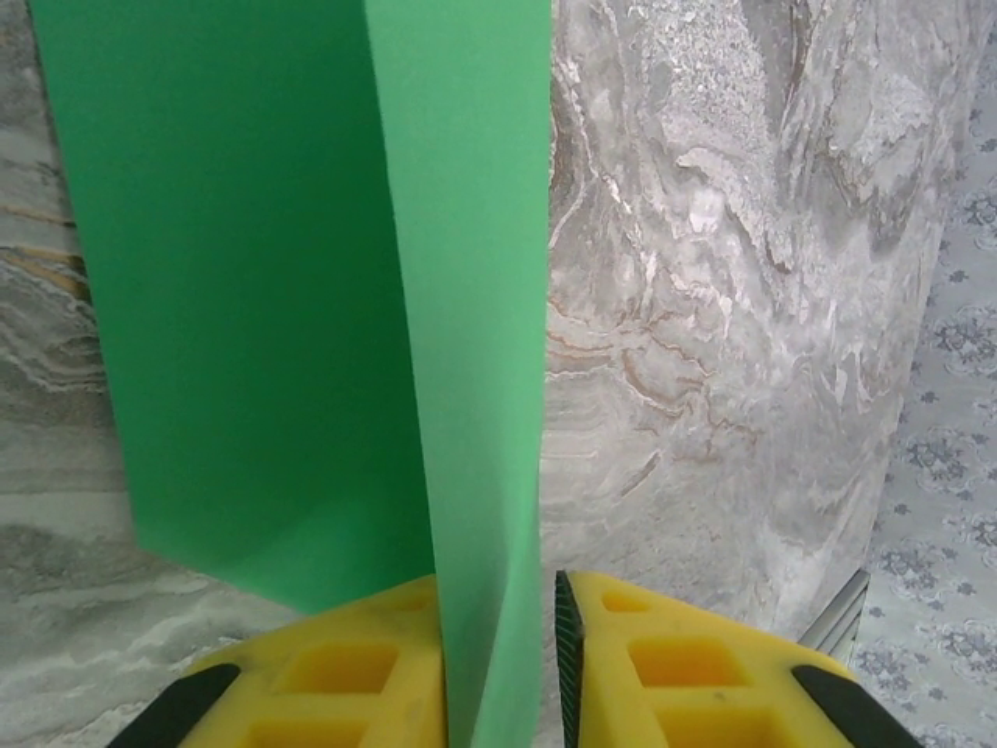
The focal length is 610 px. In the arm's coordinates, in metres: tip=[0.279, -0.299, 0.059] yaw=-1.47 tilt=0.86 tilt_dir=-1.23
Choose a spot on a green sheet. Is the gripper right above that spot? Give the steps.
Green sheet: pixel (302, 471)
Spot straight below the gripper: (386, 533)
Offset right in the picture ≈ -0.013 m
Offset up in the picture ≈ 0.016 m
Picture right, in the arm's axes = (cos(yaw), sin(yaw)) = (cos(-1.47), sin(-1.47)) = (0.101, -0.995)
Picture up, in the arm's axes = (-sin(yaw), cos(yaw)) = (0.995, 0.101)
Move = offset right · picture right + offset up · picture up = -0.013 · (0.101, -0.995) + 0.016 · (0.995, 0.101) = (0.015, 0.015) m
Goal = tip + move = (0.279, -0.299) + (0.015, 0.015) = (0.294, -0.284) m
Distance to move = √(0.015² + 0.015²) = 0.021 m
Lined up (within 0.02 m)? 0.021 ≥ 0.02, so no
